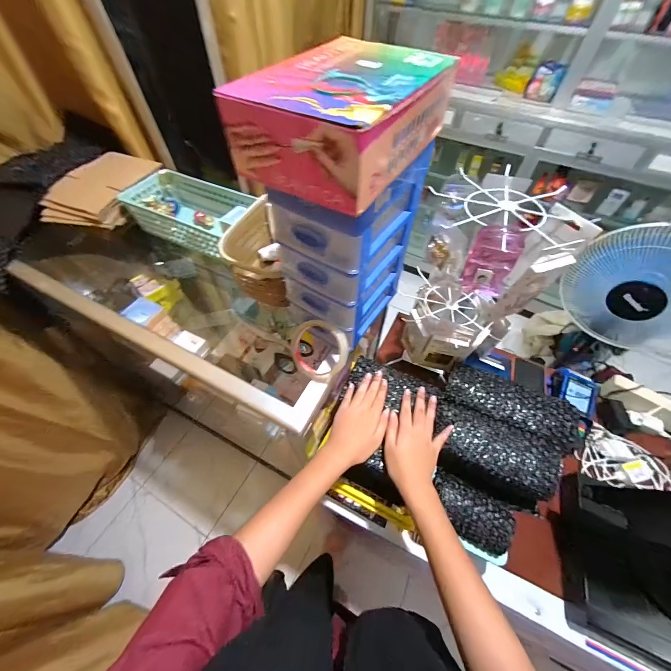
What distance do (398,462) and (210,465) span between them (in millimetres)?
1204

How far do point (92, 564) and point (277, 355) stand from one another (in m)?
1.19

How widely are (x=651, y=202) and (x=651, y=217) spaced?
66mm

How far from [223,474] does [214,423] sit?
0.921 ft

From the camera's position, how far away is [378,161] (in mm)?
236

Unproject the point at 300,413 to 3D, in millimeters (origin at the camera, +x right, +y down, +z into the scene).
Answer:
(-52, 117, 432)

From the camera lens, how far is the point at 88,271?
873mm

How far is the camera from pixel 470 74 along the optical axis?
1.33 m

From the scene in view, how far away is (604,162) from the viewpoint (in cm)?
119.0

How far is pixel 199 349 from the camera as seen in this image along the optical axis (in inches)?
27.26

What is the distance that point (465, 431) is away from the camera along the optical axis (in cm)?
50.5

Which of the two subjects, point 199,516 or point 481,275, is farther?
point 199,516

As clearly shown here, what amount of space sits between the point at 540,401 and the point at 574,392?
22.9cm

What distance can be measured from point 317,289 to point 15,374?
3.208 feet

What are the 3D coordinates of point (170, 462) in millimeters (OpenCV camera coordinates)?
(-752, 580, 1314)

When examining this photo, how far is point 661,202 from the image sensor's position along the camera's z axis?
1.19m

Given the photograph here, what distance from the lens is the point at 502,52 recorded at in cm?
135.5

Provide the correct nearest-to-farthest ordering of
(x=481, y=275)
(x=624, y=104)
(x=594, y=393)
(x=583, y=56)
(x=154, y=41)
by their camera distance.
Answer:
(x=481, y=275) < (x=594, y=393) < (x=154, y=41) < (x=583, y=56) < (x=624, y=104)

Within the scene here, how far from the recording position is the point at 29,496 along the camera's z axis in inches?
41.65

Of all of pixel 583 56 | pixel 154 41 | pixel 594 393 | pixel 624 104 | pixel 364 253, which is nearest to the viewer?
pixel 364 253

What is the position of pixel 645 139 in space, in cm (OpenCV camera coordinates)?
(118.0, -74.4, 109.7)

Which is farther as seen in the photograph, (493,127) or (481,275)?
(493,127)
